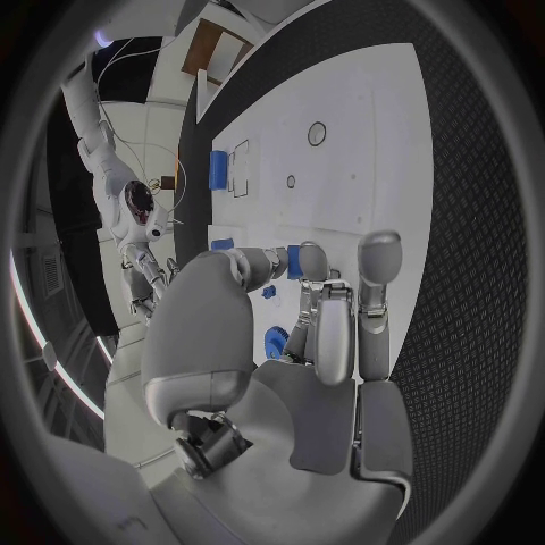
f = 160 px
What depth would a depth sensor at the camera report for the spot at pixel column 303, row 168?
A. 0.494 meters
B. 0.863 meters
C. 0.282 meters
D. 0.162 meters
D.
How far apart are the spot at pixel column 256, row 220 and the spot at pixel column 292, row 203 in real space, point to point?
A. 0.041 meters
B. 0.073 meters
B.
What's the straight distance from the spot at pixel column 294, row 227 over to the spot at pixel column 263, row 219?
A. 0.039 meters
B. 0.057 meters
B.
Give the depth of the spot at pixel column 294, row 227 relative to the camera.
A. 0.183 meters
B. 0.125 meters
C. 0.269 meters
A.
